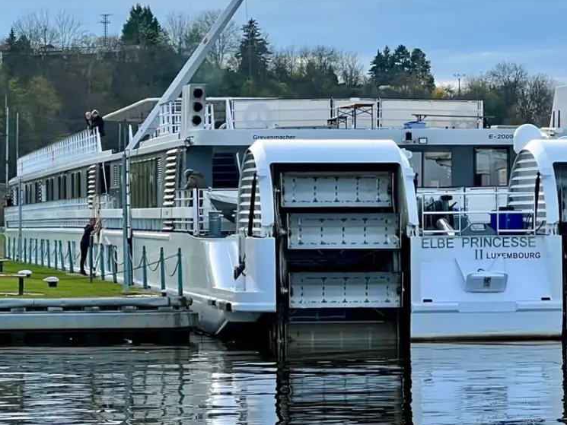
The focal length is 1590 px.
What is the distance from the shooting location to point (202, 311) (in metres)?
31.6

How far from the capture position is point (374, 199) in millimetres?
29648

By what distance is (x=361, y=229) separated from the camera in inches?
1148

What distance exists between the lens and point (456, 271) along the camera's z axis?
2820cm

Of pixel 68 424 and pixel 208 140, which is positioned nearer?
pixel 68 424

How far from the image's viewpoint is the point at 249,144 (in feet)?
119

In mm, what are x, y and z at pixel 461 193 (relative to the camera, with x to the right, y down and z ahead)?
(3895, -416, 34642)

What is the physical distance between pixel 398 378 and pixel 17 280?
1723 centimetres

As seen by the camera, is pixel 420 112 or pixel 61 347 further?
pixel 420 112

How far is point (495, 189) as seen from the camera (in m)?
34.9

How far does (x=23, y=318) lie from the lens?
29.7 m

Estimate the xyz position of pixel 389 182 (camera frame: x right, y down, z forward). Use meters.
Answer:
(1.99, -0.57, 29.81)

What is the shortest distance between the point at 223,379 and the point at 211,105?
1470 cm

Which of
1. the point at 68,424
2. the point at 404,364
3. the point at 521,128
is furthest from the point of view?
the point at 521,128

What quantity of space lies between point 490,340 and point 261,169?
5141mm

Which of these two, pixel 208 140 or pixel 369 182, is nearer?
pixel 369 182

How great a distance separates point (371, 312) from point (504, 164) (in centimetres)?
838

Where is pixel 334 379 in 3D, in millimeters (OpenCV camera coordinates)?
(779, 2555, 24256)

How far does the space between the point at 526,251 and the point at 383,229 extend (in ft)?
8.72

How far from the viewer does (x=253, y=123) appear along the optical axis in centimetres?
3758

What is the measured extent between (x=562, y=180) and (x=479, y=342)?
3966 millimetres

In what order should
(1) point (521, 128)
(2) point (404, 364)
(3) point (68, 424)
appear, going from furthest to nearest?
(1) point (521, 128) → (2) point (404, 364) → (3) point (68, 424)

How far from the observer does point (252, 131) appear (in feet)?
118
